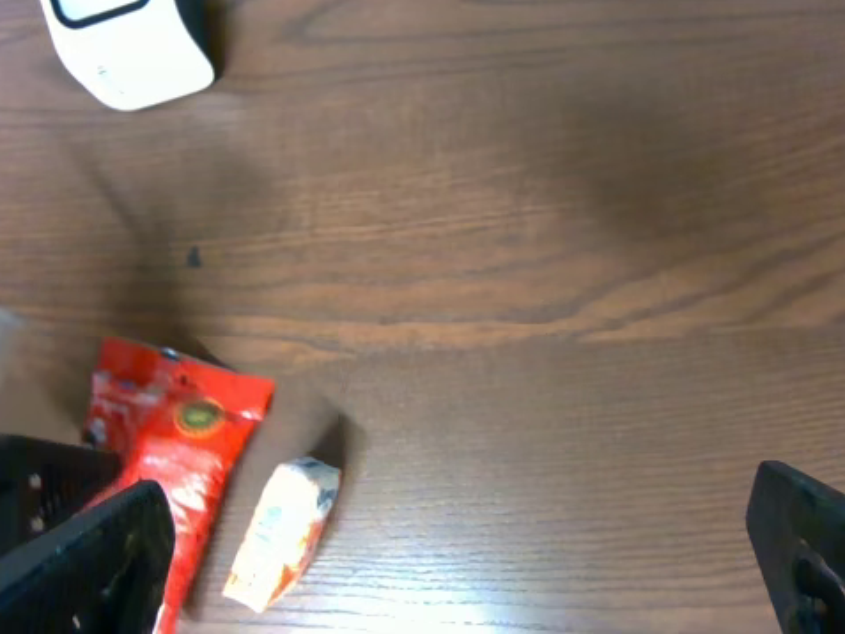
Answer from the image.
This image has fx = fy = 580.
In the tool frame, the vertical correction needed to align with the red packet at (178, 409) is 13.2 cm down.
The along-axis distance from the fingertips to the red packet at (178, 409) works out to 22.7 cm.
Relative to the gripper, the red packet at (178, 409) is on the left.
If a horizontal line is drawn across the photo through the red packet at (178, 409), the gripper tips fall below it.
